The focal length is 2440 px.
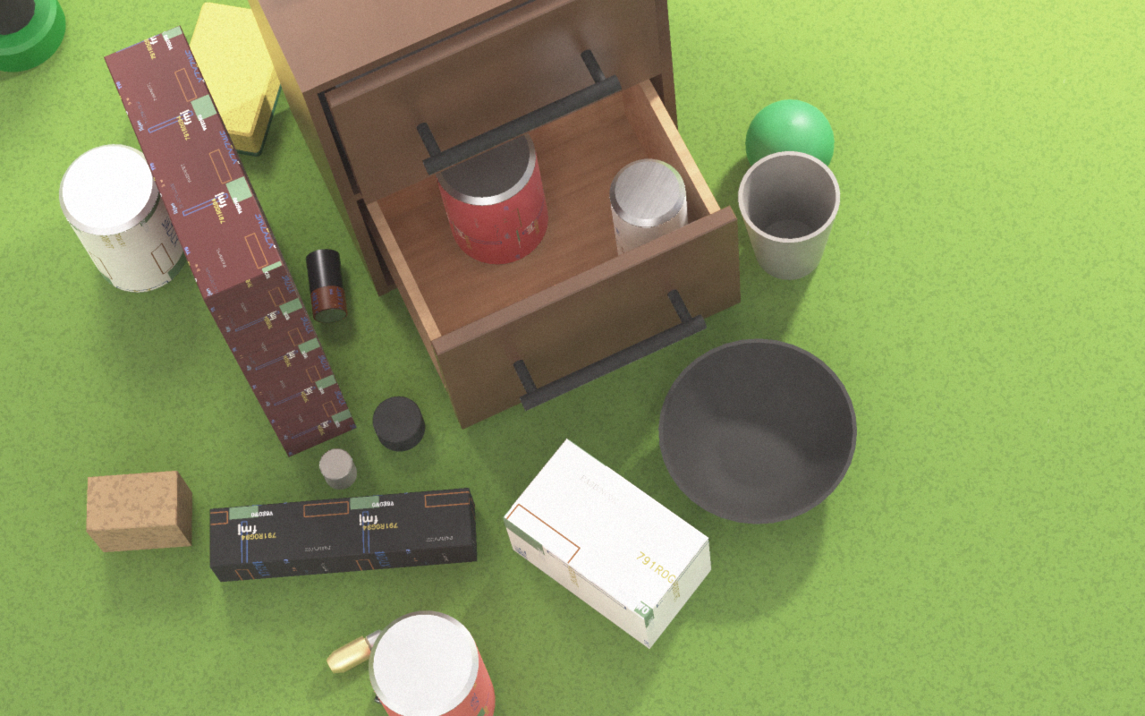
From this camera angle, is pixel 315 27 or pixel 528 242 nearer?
pixel 315 27

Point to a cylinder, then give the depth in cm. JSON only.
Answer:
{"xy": [338, 468], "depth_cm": 177.4}

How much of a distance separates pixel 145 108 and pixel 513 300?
351 millimetres

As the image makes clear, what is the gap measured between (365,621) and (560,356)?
236mm

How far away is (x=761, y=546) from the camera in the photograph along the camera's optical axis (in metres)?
1.751

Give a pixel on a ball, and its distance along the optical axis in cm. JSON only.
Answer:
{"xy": [790, 132], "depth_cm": 180.2}

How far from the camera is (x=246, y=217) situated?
1.560m

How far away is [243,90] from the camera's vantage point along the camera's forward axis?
1.886 metres

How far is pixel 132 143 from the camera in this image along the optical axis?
6.294 feet

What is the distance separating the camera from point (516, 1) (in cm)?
157.4

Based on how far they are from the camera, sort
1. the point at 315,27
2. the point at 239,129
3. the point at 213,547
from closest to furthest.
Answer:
the point at 315,27
the point at 213,547
the point at 239,129

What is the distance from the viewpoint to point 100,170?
1786mm

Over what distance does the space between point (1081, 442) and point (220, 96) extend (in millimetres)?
702

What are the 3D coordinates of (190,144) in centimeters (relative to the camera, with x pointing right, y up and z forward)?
(-24.8, 13.8, 158.4)

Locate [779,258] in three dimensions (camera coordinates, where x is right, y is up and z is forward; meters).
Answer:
(0.151, 0.073, 1.781)

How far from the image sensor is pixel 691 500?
1.720 meters

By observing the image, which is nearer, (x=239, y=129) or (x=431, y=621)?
(x=431, y=621)

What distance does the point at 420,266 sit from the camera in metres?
1.844

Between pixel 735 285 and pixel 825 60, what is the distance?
0.741ft
